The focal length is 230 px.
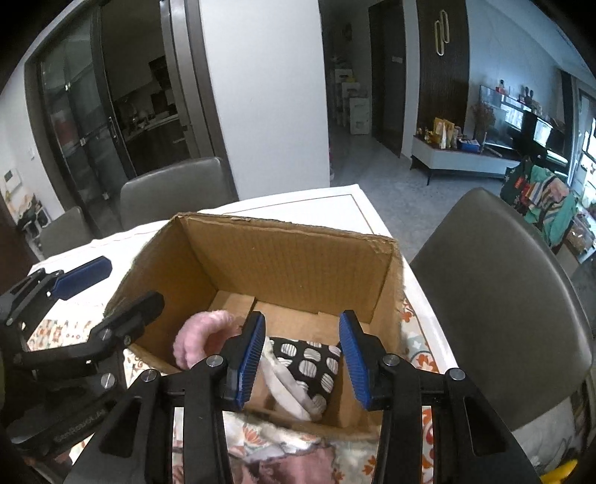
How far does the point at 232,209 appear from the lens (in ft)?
1.621

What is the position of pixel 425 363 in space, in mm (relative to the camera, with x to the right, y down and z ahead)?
(151, 131, 229)

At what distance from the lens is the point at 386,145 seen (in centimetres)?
260.3

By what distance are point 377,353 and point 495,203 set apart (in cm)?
33.3

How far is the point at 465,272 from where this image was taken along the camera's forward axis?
0.949ft

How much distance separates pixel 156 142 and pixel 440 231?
354.1cm

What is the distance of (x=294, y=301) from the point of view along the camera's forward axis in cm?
27.6

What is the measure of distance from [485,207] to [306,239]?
0.960 feet

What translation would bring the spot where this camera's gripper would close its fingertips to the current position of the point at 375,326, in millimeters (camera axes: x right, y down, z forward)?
(71, 31, 78)

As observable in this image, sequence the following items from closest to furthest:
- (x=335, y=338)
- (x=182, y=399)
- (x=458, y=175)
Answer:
(x=182, y=399) → (x=335, y=338) → (x=458, y=175)

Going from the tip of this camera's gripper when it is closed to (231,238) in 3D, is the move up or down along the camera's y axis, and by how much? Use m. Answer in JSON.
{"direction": "up", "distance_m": 0.055}

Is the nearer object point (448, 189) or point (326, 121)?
point (326, 121)

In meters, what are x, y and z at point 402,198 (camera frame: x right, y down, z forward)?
(0.839, -0.485, 1.748)

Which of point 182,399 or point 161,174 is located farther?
point 161,174

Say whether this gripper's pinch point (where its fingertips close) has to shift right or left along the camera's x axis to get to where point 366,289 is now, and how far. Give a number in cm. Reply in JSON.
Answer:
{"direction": "right", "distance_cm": 6.2}

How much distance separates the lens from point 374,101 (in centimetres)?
251.1

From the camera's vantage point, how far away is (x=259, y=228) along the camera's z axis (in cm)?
20.2

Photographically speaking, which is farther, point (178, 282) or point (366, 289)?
point (178, 282)

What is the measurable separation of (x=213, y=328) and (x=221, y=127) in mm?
1172

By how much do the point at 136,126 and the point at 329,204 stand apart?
366.6 cm

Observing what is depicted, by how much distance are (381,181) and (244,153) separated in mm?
1328

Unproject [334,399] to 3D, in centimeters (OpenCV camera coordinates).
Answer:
(3.5, 15.3, 20.9)

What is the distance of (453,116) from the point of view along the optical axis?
1.655m

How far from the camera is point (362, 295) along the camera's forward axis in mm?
225

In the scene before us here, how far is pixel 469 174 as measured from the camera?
1.818 m

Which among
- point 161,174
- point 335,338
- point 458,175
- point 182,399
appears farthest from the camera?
point 458,175

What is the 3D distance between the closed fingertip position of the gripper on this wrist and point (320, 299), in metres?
0.127
